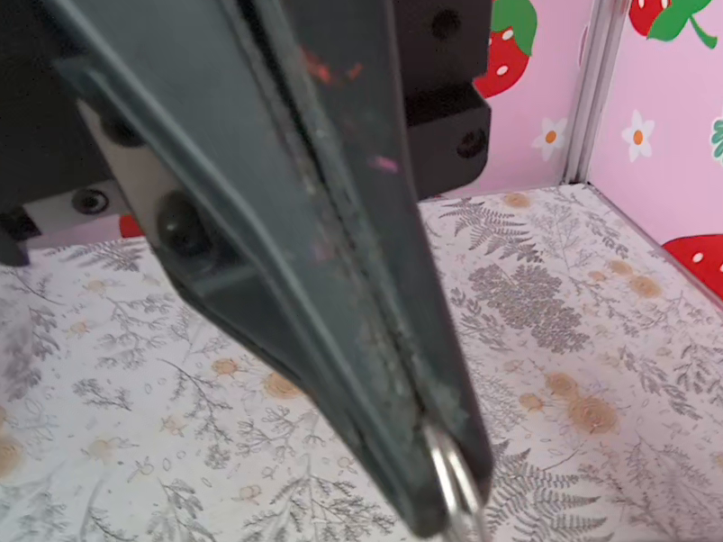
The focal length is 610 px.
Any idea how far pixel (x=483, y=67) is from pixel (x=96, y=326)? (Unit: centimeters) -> about 53.7 centimeters
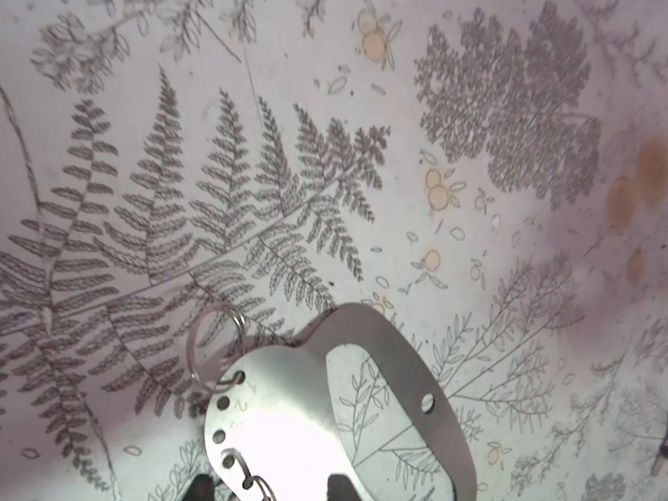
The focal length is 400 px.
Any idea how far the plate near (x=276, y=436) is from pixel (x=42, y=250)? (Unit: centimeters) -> about 8.8 centimeters
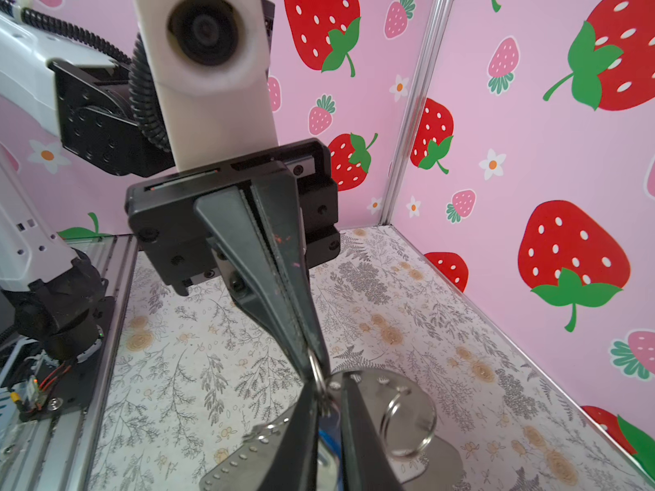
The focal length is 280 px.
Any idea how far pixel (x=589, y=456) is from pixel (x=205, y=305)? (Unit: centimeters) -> about 68.0 centimeters
